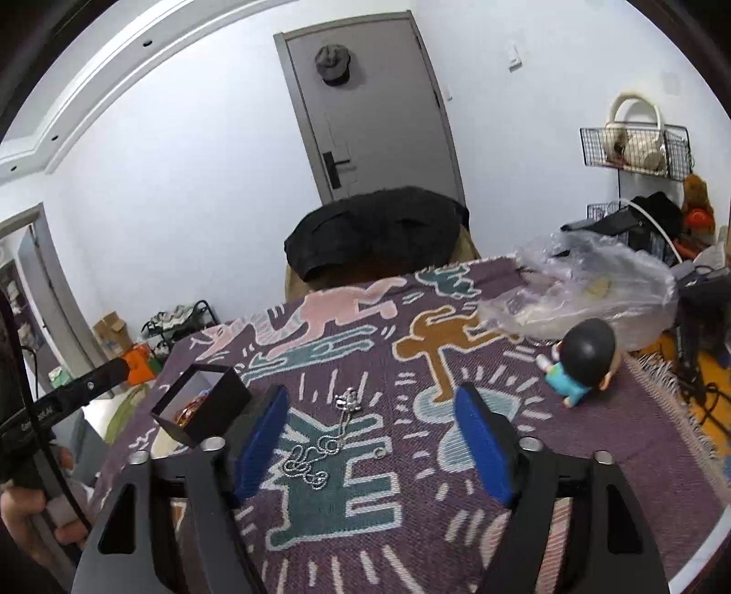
Q1. how far away is the spot at pixel (407, 321) from the camera in this shot
[A] 437 millimeters
[B] 240 millimeters
A1. [A] 437 millimeters

Q2. Is the woven cloth at (411, 526) less than 300 millimeters from the camera?
[A] No
[B] Yes
A2. [B] Yes

Q3. When you look at this picture and think about how far things are from the camera, which would you say is nearer, the spot at pixel (432, 449) or the spot at pixel (448, 325)?
[A] the spot at pixel (448, 325)
[B] the spot at pixel (432, 449)
A3. [B] the spot at pixel (432, 449)

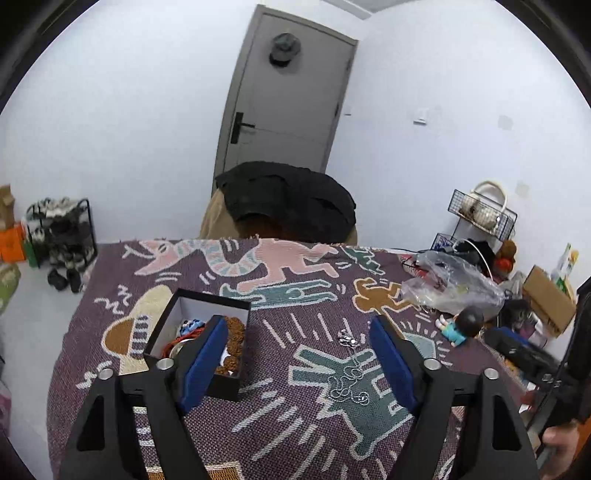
Q4. how far away is the spot at pixel (385, 439) from the camera in this shot
[A] 278 millimeters
[B] 192 millimeters
A4. [B] 192 millimeters

Q5. Is the spot at pixel (386, 353) less than 60 millimeters from the camera?
[A] Yes
[B] No
A5. [B] No

Q6. When you look at this picture and think about how far things are from the camera, which would you say is nearer, the black box at (225, 387) or the spot at pixel (186, 277)?
[A] the black box at (225, 387)
[B] the spot at pixel (186, 277)
A6. [A] the black box at (225, 387)

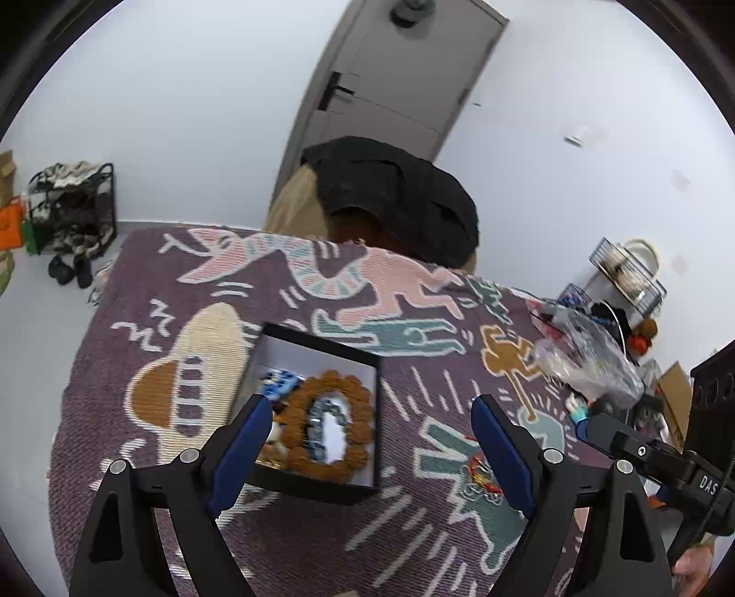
Q7. how far away is the patterned purple woven cloth at (414, 542) from the camera in this shot
[A] 294 millimeters
[B] 176 millimeters
A7. [B] 176 millimeters

Q8. Is the spot at pixel (184, 345) less than 97 millimeters from the camera?
[A] Yes
[B] No
A8. [B] No

Q9. When you look at this picture and think about how far things are from the camera, which would you say is nearer, the spot at pixel (488, 524) or the spot at pixel (424, 182)?
[A] the spot at pixel (424, 182)
[B] the spot at pixel (488, 524)
A9. [B] the spot at pixel (488, 524)

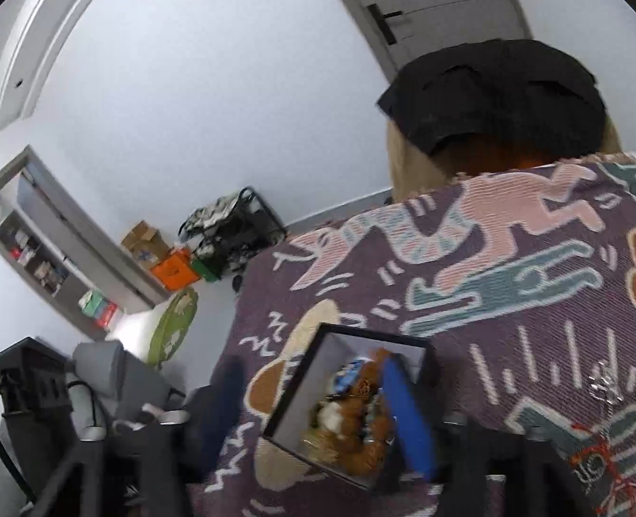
Q10. how far away is the spot at pixel (229, 106) from the camera in this shot
[A] 1445 millimeters
[B] 3173 millimeters
A10. [A] 1445 millimeters

Q11. Is the box at (303, 387) less than 500 millimeters from the camera?
[A] Yes
[B] No
A11. [A] Yes

Q12. When you look at this picture and think about how far things are from the camera, which would you say is nearer, the spot at pixel (387, 160) or the spot at pixel (322, 263)?
[A] the spot at pixel (322, 263)
[B] the spot at pixel (387, 160)
A12. [A] the spot at pixel (322, 263)

